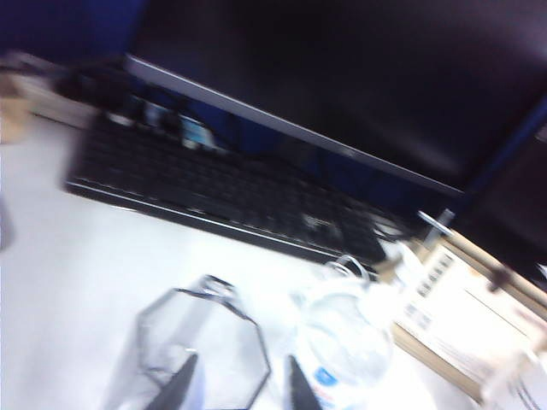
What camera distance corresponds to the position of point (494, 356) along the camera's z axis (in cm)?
47.8

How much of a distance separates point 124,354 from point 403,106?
462mm

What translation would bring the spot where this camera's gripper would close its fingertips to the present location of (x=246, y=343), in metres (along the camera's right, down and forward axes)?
(-0.023, 0.094, 0.276)

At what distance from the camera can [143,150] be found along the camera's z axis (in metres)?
0.47

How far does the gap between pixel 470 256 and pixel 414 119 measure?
21.5 cm

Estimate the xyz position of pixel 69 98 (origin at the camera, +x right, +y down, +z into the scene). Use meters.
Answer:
(-0.261, -0.133, 0.482)

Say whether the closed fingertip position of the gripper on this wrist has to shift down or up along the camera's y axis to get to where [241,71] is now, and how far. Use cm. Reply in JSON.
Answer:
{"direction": "up", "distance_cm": 18.6}

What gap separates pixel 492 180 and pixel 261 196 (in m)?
0.44

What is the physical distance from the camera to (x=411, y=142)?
1.980 ft

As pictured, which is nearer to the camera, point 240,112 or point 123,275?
point 123,275

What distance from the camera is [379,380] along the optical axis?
320 mm

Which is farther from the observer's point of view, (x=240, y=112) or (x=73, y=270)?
(x=240, y=112)

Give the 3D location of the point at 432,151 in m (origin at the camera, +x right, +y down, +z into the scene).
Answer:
(0.247, -0.089, 0.636)

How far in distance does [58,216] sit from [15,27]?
311 millimetres

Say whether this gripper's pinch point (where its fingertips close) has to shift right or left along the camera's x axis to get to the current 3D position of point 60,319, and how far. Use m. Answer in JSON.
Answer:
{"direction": "left", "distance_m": 0.158}

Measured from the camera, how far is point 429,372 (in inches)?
19.29

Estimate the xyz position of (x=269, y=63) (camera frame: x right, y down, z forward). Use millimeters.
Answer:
(-12, -159, 433)

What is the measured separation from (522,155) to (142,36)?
24.69 inches

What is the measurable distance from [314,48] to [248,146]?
0.27 meters

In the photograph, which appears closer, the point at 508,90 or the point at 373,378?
the point at 373,378

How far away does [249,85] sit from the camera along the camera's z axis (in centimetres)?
44.1

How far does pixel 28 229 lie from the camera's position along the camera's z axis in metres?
0.34

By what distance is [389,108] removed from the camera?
1.780 feet

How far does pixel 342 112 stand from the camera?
515 millimetres

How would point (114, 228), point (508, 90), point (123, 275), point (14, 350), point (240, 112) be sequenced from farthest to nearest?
point (508, 90) → point (240, 112) → point (114, 228) → point (123, 275) → point (14, 350)

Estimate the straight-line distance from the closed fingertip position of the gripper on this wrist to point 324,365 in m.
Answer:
0.24

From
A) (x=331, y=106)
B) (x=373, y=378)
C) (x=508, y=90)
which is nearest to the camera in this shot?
(x=373, y=378)
